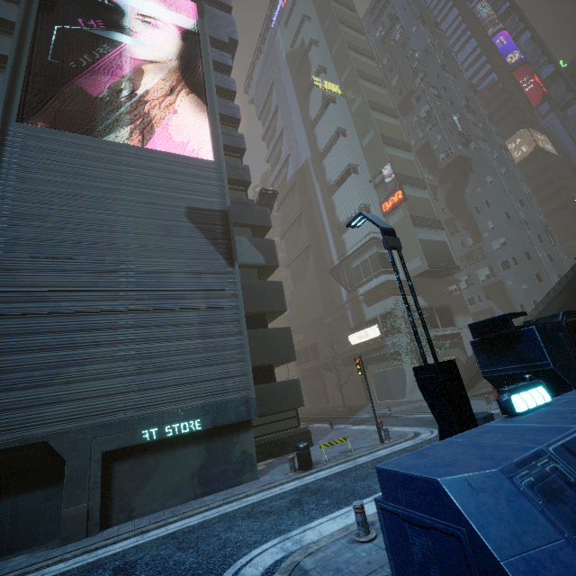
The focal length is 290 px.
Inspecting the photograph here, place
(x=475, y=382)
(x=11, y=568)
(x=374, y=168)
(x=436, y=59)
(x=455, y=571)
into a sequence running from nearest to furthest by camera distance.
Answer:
(x=455, y=571)
(x=11, y=568)
(x=475, y=382)
(x=374, y=168)
(x=436, y=59)

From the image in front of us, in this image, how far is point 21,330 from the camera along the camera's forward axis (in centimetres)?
951

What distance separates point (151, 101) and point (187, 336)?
3710 centimetres

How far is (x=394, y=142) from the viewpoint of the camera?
1444 inches

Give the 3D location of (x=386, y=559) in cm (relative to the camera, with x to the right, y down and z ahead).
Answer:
(172, 474, 503)

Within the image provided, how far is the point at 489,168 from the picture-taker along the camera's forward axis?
40344 mm

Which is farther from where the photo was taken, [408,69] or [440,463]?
[408,69]

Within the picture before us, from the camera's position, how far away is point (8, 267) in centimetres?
999

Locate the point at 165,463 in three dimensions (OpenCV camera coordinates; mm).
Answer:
(-4276, 6092, 10023)

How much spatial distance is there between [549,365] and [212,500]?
10.6m

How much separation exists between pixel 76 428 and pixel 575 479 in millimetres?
11775

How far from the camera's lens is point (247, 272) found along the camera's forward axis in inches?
709

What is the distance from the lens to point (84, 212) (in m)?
11.8

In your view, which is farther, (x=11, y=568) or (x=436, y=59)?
(x=436, y=59)

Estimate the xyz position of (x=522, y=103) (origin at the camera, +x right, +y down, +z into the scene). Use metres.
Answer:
(53.12, -41.70, 65.25)

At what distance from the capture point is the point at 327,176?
39.9m

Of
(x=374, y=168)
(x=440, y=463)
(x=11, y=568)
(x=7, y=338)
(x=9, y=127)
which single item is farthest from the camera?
(x=374, y=168)

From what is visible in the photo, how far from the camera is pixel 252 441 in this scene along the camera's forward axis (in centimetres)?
1148

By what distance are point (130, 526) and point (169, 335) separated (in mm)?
5965

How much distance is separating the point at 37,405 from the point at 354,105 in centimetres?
4500

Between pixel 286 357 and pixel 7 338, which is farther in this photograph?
pixel 286 357

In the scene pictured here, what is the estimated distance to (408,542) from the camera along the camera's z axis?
305 cm

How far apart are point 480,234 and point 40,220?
5325cm
